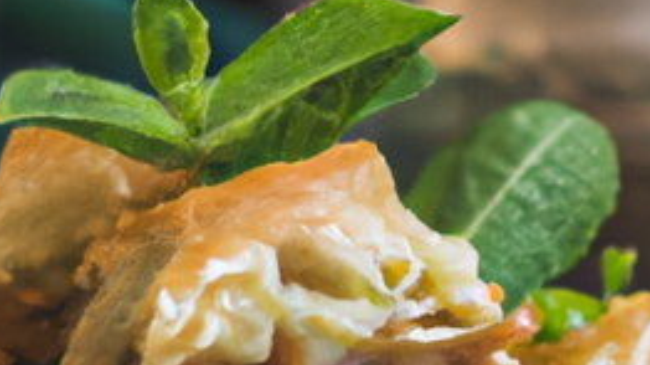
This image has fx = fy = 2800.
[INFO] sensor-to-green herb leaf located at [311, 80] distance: 0.311 meters
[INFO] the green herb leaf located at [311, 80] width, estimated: 0.014 meters
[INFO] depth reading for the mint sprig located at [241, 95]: 0.319 meters
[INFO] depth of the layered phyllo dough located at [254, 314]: 0.291 meters
